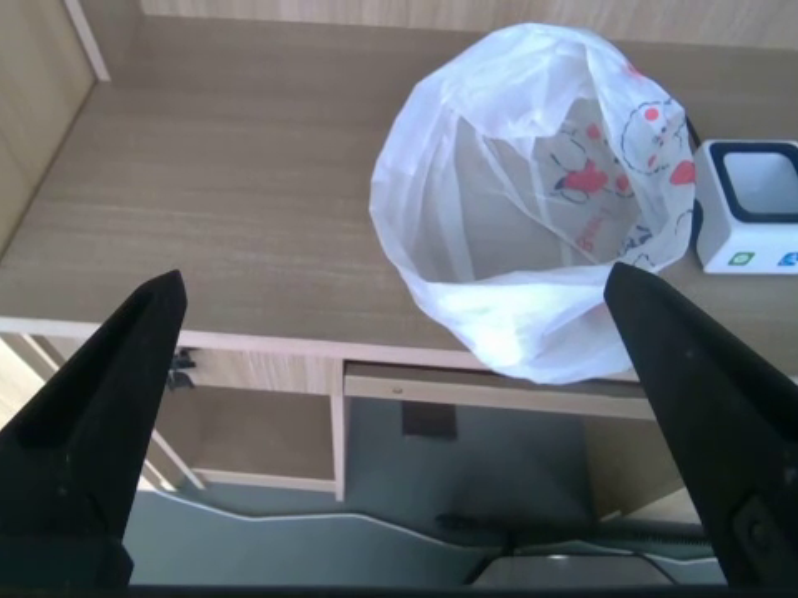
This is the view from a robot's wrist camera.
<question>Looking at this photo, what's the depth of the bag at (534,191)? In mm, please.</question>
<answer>about 543 mm</answer>
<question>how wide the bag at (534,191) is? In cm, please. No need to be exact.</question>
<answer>about 26 cm</answer>
